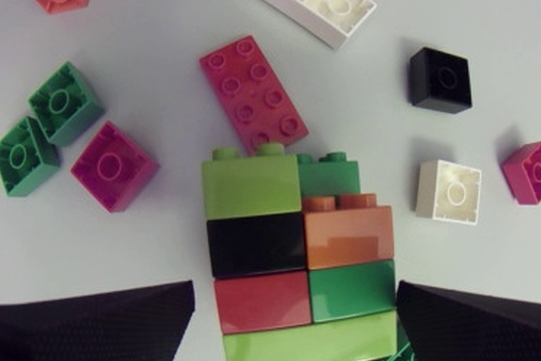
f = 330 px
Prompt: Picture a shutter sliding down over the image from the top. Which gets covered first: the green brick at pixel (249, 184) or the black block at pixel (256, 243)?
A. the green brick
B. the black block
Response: A

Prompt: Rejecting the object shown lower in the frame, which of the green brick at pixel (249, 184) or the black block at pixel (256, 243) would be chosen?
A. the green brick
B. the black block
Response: A

